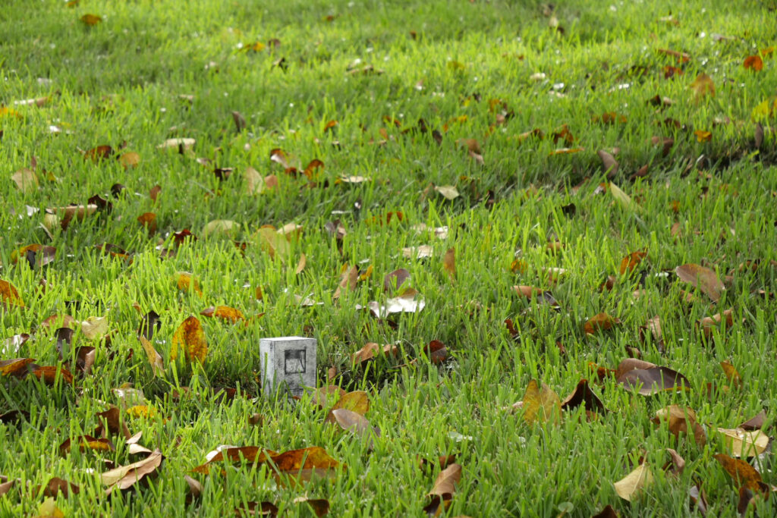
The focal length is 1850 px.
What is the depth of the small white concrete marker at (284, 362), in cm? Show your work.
Opposite edges: (289, 336), (289, 395)
Real size across the view ≈ 11.0 cm
Size in the image = 395 - 336 = 59 px
Depth = focal length · real size / size in the image = 1850 · 11.0 / 59 = 344.9 cm
